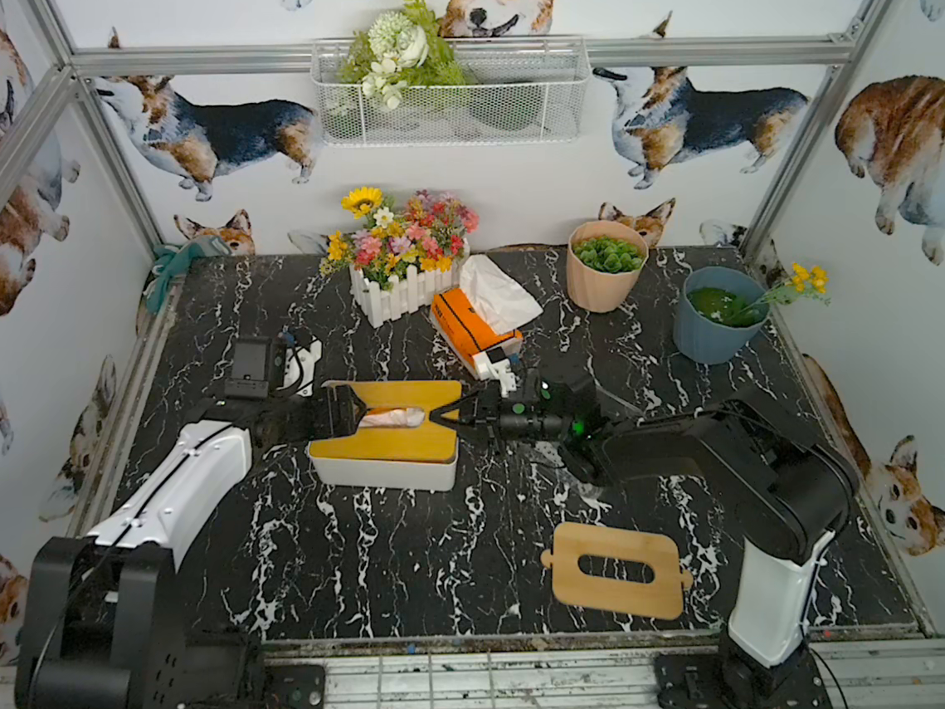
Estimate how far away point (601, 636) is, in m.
0.82
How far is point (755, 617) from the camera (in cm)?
62.3
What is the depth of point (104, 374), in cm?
105.0
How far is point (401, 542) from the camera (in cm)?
88.3
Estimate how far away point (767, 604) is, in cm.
59.3
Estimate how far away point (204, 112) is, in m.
1.03
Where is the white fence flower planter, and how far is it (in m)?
(407, 252), 1.032 m
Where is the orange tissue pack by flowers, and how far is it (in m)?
(462, 322), 1.043 m
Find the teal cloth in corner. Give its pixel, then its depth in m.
(168, 256), 1.208 m
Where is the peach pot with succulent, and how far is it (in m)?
(606, 259), 1.048 m
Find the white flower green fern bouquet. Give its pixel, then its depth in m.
(402, 56), 0.790 m
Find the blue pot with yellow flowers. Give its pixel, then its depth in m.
(720, 311), 1.055 m
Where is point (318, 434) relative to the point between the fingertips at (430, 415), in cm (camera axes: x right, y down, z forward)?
-14.2, 1.2, -7.2
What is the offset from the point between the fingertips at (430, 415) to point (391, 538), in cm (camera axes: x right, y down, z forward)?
-5.6, 17.8, 2.0
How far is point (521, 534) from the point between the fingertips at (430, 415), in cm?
21.7
